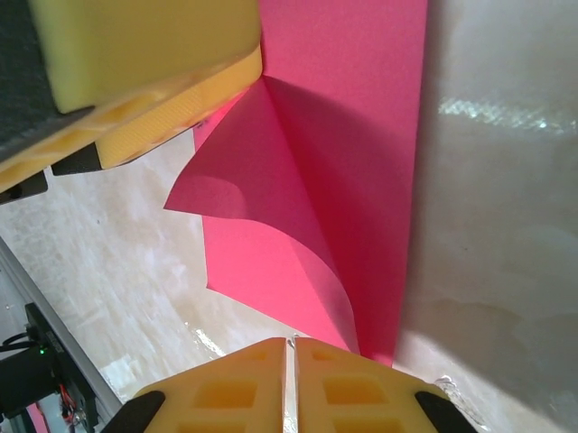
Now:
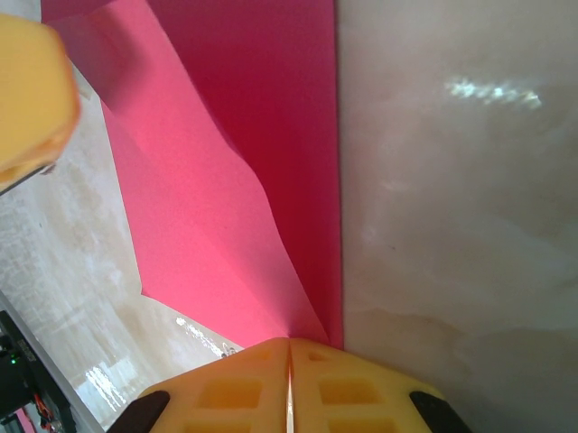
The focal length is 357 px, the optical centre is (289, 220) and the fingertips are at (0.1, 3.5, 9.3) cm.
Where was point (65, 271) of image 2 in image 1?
[118, 265]
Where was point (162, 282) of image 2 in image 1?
[230, 277]
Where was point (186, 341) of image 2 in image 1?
[249, 330]
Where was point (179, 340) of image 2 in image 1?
[241, 329]
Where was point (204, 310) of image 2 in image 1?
[273, 303]
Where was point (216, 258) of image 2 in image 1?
[294, 256]
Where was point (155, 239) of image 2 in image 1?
[231, 238]
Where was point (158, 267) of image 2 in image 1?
[229, 263]
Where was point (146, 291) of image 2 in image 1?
[211, 285]
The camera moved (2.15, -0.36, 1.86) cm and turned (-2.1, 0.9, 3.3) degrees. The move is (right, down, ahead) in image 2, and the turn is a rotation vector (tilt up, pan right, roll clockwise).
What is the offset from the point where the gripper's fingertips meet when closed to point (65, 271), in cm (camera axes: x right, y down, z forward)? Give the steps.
Match in image 1: (118, 265)
Lens distortion: small
Corrected for the turn = (118, 265) rotated by (2.1, -0.9, -3.3) degrees = (114, 262)
Parallax in x = 114 - 65 = 49 px
Pixels from centre = 114 - 289 = -175 px
Depth = (focal length × move right - pixels from centre × move ahead) / parallax = (357 × 2.15 - (-175) × 1.86) / 49 = (767.55 - (-325.5)) / 49 = 1093.05 / 49 = 22.3 cm
Right of the camera ≈ -14.2 cm
Down from the camera ≈ 3.3 cm
Offset = (right, down, depth) - fingertips = (-14.2, 3.3, 22.3) - (0.1, 3.5, 9.3) = (-14.3, -0.2, 13.0) cm
Between the fingers? no
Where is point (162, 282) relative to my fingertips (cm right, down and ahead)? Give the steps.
Match in image 1: (230, 277)
Lens distortion: small
Corrected for the turn = (230, 277) rotated by (2.1, -0.9, -3.3) degrees = (228, 267)
Parallax in x = 228 - 162 = 66 px
Pixels from centre = 228 - 289 = -61 px
Depth = (focal length × move right - pixels from centre × move ahead) / parallax = (357 × 2.15 - (-61) × 1.86) / 66 = (767.55 - (-113.46)) / 66 = 881.01 / 66 = 13.3 cm
Right of the camera = (x - centre x) × depth / focal length = (162 - 289) × 13.3 / 357 = -4.7 cm
Down from the camera = (y - centre y) × depth / focal length = (282 - 220) × 13.3 / 357 = 2.3 cm
Offset = (right, down, depth) - fingertips = (-4.7, 2.3, 13.3) - (0.1, 3.5, 9.3) = (-4.8, -1.2, 4.0) cm
Between the fingers? no
